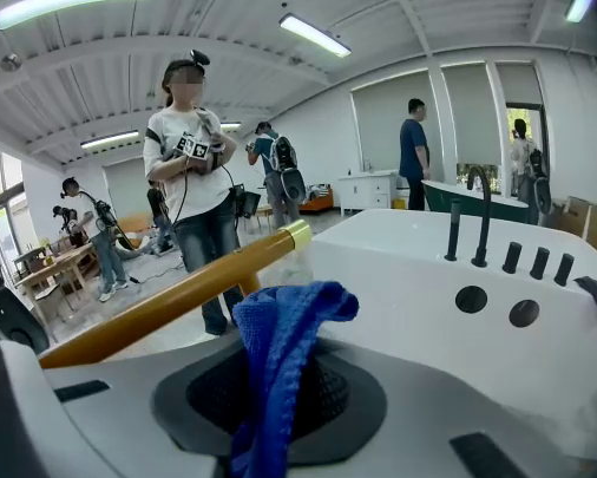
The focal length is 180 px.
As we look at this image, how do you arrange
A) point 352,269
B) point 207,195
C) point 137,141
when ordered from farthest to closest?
point 137,141 → point 207,195 → point 352,269

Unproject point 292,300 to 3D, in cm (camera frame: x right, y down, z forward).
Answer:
(-0.3, 3.0, 8.4)

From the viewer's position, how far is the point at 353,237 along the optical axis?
0.812 m

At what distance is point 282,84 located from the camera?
294.6 cm

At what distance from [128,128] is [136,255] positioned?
2.780 metres

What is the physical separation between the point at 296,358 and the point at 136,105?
13.575 ft

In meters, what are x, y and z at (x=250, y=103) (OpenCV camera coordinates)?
(-1.006, -3.134, 3.470)

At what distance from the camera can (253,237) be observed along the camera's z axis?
121.74 inches

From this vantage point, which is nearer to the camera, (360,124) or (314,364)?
(314,364)

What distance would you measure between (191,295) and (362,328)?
0.887 meters

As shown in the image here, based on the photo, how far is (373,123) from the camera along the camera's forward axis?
9.904 ft

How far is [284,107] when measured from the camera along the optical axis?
3793mm

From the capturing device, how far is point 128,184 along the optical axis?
128.26 inches

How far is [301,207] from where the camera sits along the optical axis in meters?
3.877

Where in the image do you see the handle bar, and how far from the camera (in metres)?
(171, 301), 0.110 metres

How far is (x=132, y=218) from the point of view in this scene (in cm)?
329.2

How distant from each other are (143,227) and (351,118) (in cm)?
537.5

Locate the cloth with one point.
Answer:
(277,371)

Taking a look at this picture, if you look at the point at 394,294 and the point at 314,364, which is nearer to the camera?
the point at 314,364
